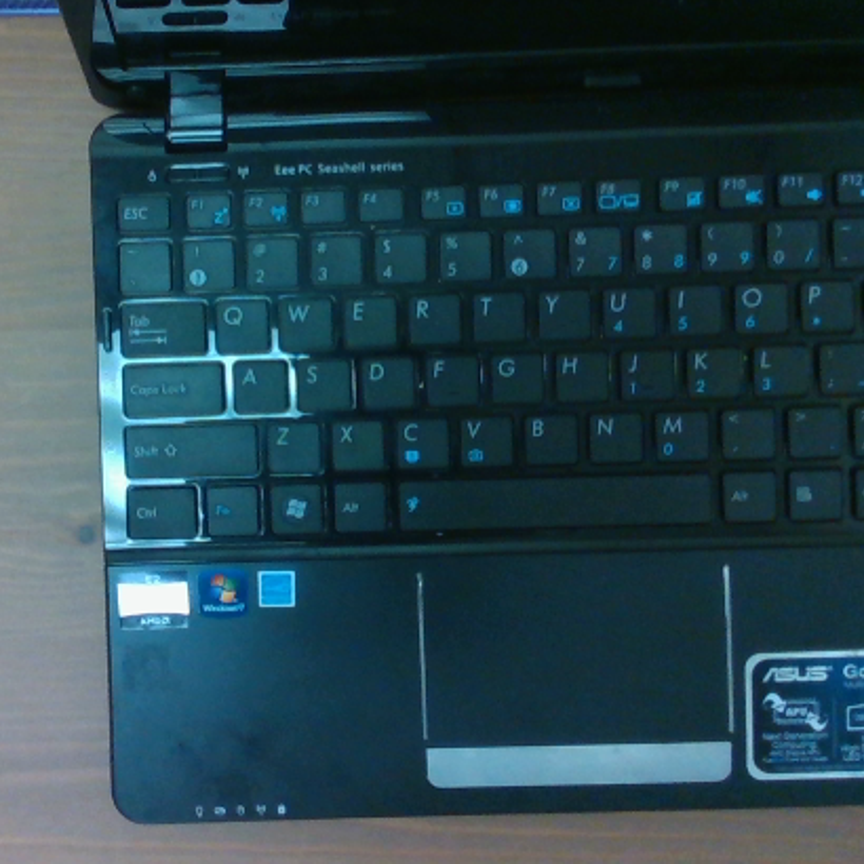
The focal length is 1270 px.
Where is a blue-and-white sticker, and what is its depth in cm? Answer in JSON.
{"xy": [837, 713], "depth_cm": 30.0}
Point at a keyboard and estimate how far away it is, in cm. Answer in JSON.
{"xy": [506, 359], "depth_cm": 30.5}
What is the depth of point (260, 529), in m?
0.305
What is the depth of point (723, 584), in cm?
30.1
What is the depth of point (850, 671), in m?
0.300
